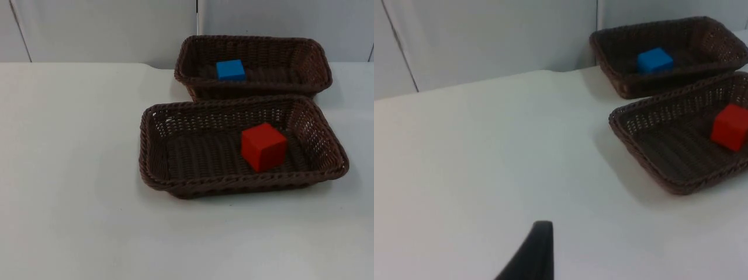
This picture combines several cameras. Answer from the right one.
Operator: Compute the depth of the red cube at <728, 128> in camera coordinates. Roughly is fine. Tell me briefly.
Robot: The red cube at <728, 128> sits about 56 cm away.
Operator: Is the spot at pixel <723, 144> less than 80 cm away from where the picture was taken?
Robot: yes
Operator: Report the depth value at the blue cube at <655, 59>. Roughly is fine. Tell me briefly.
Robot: Approximately 69 cm.
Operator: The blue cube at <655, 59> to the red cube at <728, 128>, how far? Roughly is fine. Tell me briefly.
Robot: It's about 20 cm.
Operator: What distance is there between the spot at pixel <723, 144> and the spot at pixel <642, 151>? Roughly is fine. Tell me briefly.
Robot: I'd say 16 cm.
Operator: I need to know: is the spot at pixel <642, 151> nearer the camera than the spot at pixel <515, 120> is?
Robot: yes
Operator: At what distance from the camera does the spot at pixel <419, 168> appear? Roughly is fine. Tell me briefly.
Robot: Depth: 60 cm.
